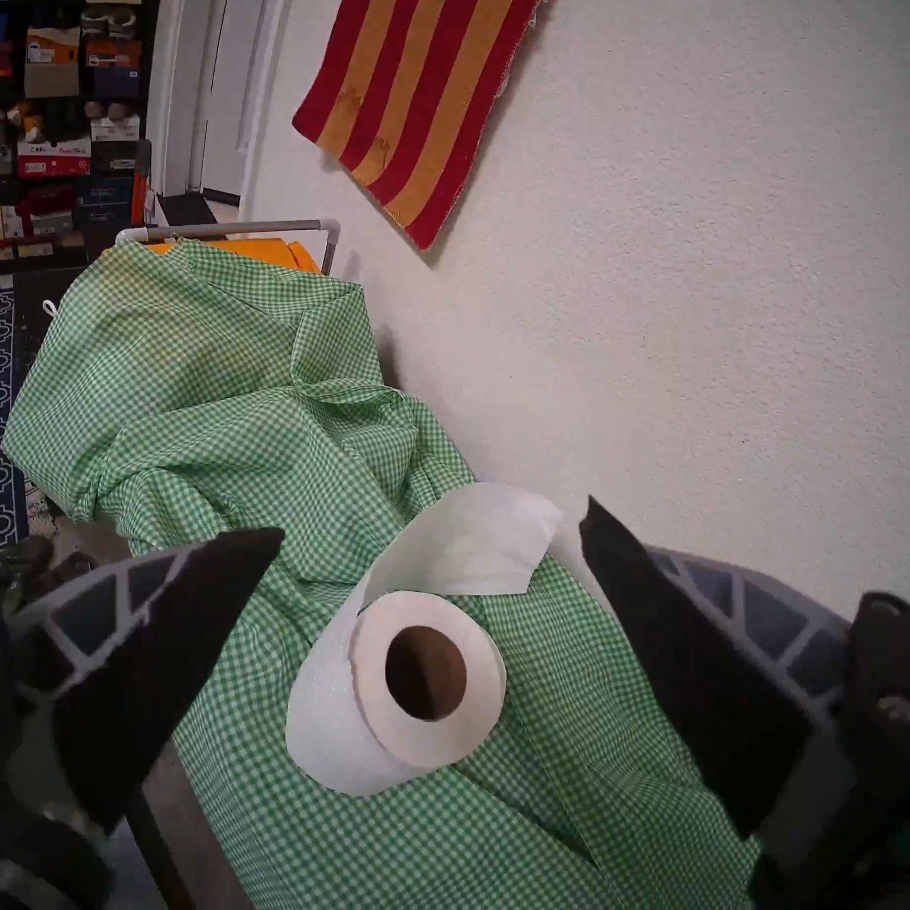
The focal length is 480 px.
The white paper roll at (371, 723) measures 9.5 cm across.
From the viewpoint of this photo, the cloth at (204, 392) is 44.1 cm away.
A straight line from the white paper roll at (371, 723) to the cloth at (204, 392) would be 33.9 cm long.
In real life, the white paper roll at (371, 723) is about 21.7 cm long.
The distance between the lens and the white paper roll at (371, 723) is 20.3 cm.
